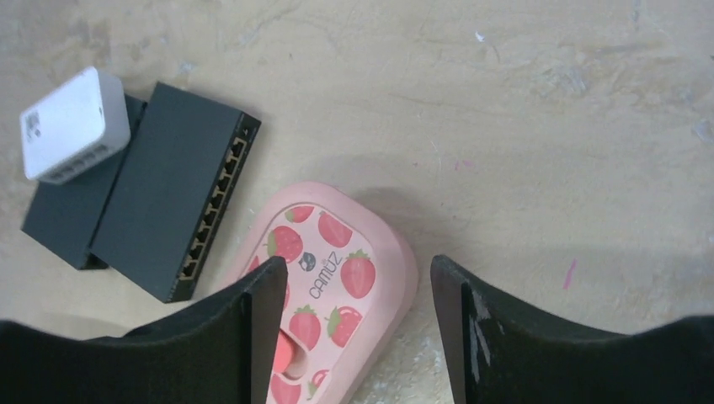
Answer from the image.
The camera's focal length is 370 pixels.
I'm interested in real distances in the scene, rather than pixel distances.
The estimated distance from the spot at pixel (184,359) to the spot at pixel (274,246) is 15.2 cm.
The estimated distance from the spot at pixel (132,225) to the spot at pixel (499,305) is 30.4 cm.
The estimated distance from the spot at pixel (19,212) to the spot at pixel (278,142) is 33.2 cm.
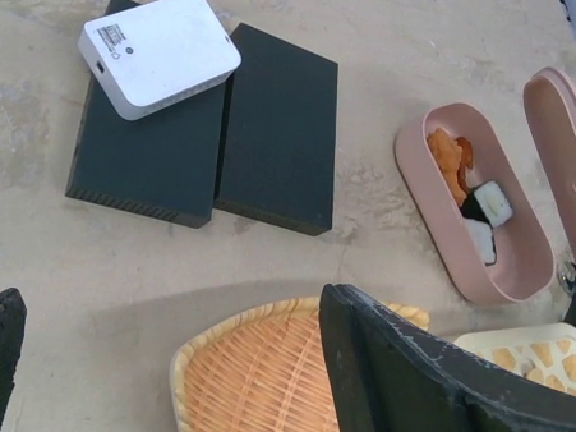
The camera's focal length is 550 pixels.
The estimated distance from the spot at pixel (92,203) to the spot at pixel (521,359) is 36.3 cm.
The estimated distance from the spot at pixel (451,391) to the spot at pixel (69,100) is 36.2 cm.
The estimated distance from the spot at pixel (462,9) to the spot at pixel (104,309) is 55.4 cm.
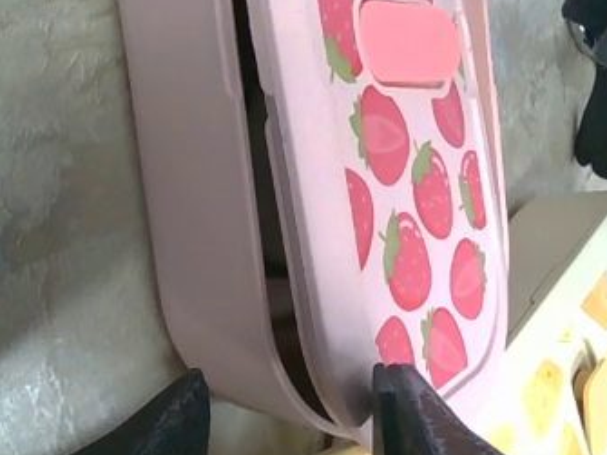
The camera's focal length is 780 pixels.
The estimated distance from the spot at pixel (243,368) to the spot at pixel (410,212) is 5.1 cm.
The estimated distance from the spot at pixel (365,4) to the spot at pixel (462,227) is 6.2 cm.
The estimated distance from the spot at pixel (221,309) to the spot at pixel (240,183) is 2.9 cm.
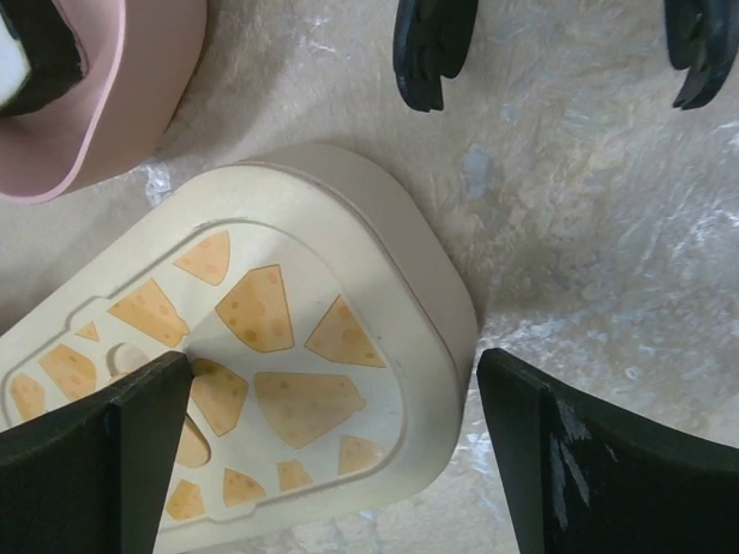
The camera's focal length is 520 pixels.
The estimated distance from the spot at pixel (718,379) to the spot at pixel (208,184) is 15.2 cm.
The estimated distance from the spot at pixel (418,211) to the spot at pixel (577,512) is 8.7 cm.
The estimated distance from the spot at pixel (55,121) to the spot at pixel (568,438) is 19.4 cm.
